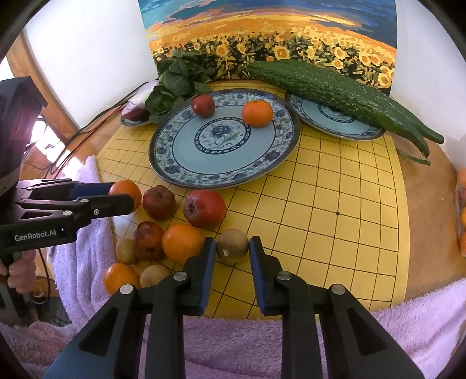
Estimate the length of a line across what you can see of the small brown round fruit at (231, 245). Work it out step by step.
Real size ≈ 2.6 cm
Endpoints: (230, 228), (234, 264)
Apparent size = √((234 - 230)² + (264 - 228)²) = 36 px
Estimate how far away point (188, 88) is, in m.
0.241
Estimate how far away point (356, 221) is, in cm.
12.8
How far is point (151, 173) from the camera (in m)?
0.198
